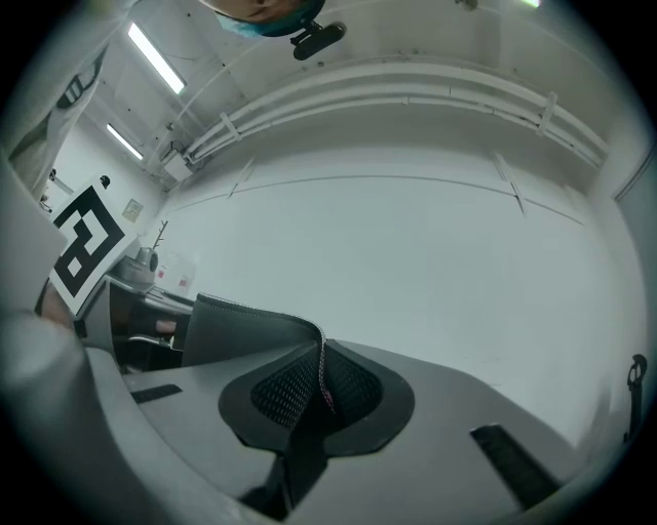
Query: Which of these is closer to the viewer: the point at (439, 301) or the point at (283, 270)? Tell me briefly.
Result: The point at (439, 301) is closer.
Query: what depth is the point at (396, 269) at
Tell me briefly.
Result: 648 mm, roughly.
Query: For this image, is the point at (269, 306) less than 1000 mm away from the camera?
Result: Yes
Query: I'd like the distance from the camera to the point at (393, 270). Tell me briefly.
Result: About 650 mm.
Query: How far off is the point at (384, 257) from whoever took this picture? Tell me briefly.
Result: I'd say 683 mm.
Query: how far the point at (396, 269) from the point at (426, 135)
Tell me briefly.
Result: They're about 1225 mm apart.
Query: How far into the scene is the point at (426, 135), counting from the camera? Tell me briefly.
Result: Looks like 933 mm.
